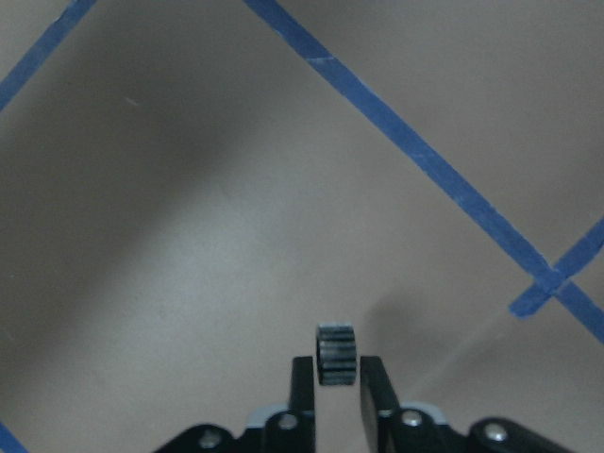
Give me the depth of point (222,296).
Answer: Around 20.5 cm.
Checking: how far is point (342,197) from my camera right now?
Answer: Around 19.8 cm.
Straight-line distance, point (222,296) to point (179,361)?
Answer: Around 3.8 cm.
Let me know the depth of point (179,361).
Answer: Around 20.8 cm.
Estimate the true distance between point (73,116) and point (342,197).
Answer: Around 13.5 cm.
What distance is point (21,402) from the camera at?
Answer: Around 21.7 cm.
